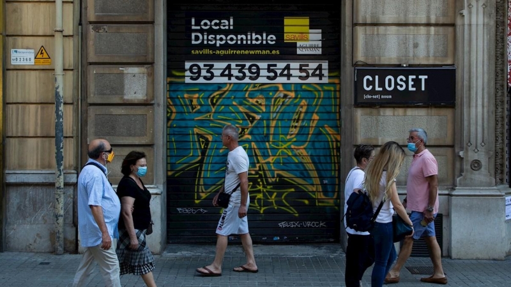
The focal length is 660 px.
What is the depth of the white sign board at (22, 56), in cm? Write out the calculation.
Edges: (10, 56), (34, 56)
Real size ~ 34.3 cm
Size in the image = 34 - 10 = 24 px
Depth = focal length * real size / size in the image = 660 * 34.3 / 24 = 943.2 cm
